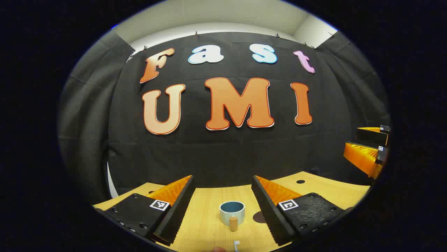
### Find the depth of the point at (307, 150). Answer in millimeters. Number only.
630

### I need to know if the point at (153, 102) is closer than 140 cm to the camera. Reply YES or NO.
YES

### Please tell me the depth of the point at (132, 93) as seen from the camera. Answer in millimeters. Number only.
579

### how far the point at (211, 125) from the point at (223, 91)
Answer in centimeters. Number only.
22.6

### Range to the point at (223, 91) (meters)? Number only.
0.598

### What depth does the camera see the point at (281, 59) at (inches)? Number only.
24.5

